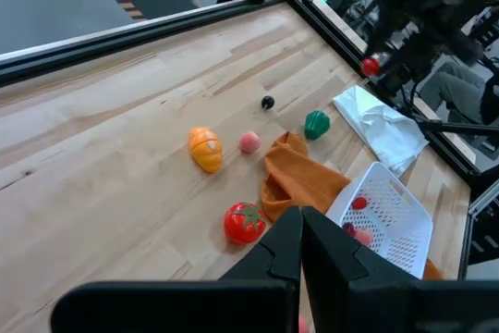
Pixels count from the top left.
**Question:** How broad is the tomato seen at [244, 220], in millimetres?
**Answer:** Roughly 53 mm.

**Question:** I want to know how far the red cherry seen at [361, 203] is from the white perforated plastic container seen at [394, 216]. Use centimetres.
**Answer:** Roughly 6 cm.

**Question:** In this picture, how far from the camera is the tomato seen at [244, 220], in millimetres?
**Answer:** Roughly 376 mm.

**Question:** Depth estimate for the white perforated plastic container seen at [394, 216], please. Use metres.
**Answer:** Roughly 0.54 m.

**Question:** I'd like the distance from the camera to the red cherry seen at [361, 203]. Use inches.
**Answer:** Roughly 21 in.

